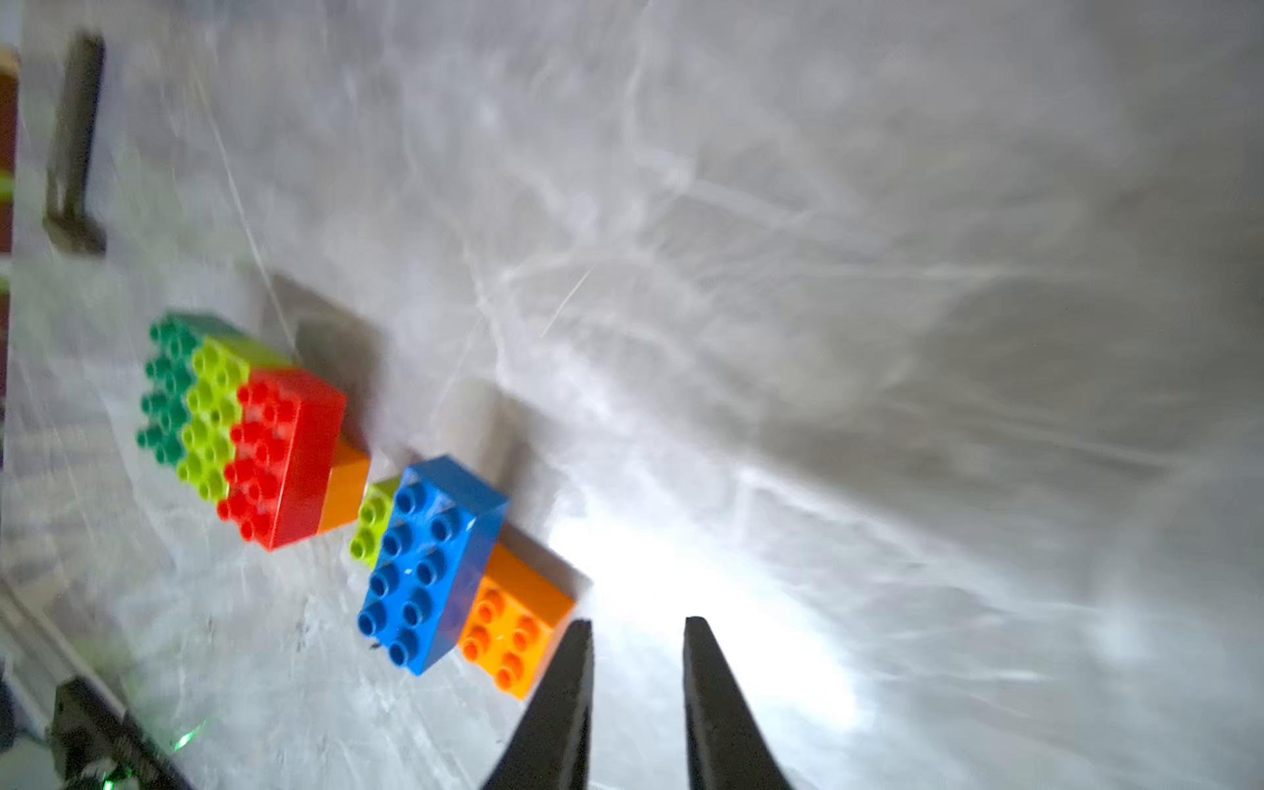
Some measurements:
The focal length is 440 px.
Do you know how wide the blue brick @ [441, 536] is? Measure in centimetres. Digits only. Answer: 3.6
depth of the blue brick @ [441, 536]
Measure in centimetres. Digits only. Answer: 14.7
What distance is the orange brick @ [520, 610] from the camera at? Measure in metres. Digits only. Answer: 0.162
